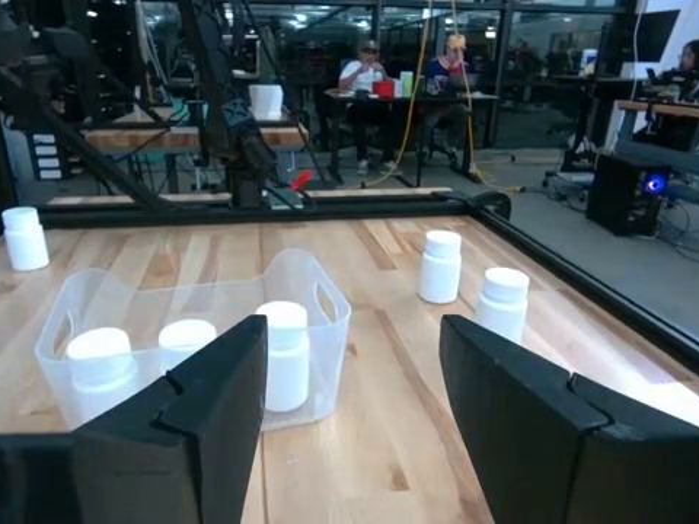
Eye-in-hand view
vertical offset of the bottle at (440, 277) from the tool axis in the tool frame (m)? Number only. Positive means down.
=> 0.134
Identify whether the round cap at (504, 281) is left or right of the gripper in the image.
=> right
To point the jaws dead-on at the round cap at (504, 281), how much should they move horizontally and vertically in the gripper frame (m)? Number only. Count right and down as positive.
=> [0.145, 0.098]
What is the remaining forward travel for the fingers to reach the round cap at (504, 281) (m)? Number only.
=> 0.268
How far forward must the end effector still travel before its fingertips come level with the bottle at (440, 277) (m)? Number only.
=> 0.365
